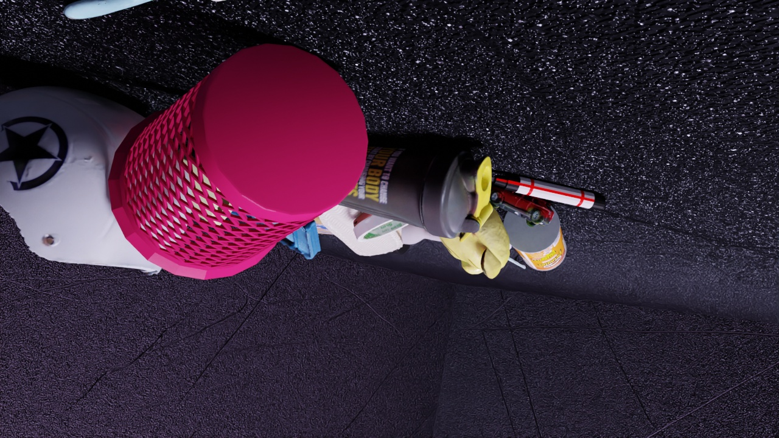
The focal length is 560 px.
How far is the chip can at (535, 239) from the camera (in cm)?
84.8
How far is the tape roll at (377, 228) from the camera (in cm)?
76.3
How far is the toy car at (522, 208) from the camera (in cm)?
72.3
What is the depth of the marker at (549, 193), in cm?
65.9
